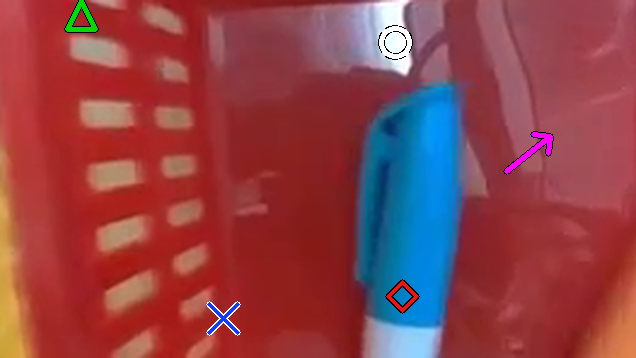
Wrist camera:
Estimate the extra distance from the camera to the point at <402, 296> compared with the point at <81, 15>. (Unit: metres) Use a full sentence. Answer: Subtracting the depth of the point at <81, 15> from that of the point at <402, 296> gives 0.033 meters.
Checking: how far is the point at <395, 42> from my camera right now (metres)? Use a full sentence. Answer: From the viewpoint of this photo, the point at <395, 42> is 0.130 meters away.
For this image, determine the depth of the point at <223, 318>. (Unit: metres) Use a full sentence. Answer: The distance from the camera to the point at <223, 318> is 0.129 meters.
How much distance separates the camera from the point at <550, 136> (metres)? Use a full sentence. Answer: The camera sees the point at <550, 136> at a depth of 0.131 meters.
